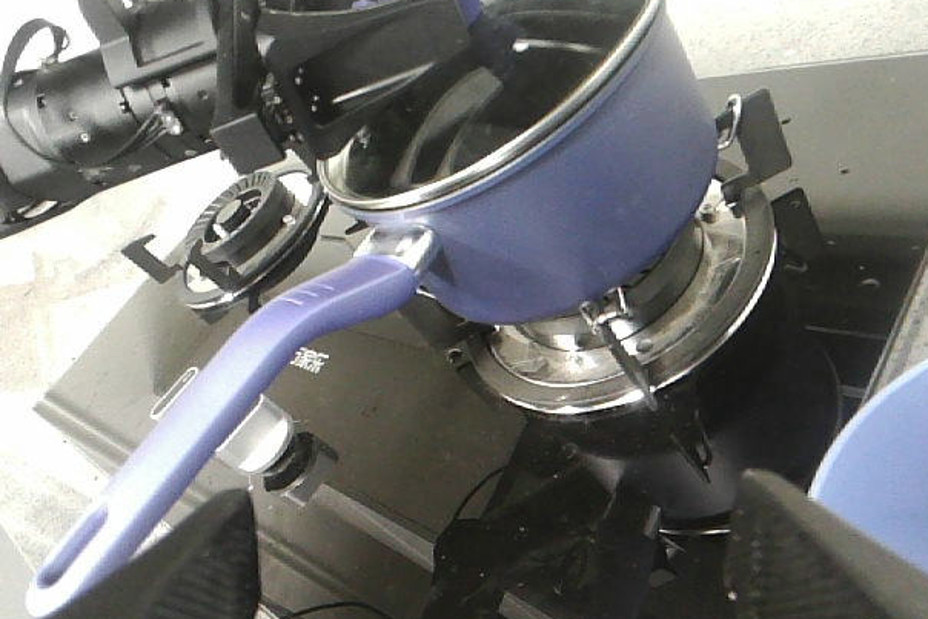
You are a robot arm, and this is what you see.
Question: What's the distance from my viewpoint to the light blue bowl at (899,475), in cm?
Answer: 22.0 centimeters

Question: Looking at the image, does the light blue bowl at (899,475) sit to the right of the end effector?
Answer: yep

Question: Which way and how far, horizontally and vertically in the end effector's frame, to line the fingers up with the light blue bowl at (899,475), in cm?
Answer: 11.7 centimeters right; 4.6 centimeters down

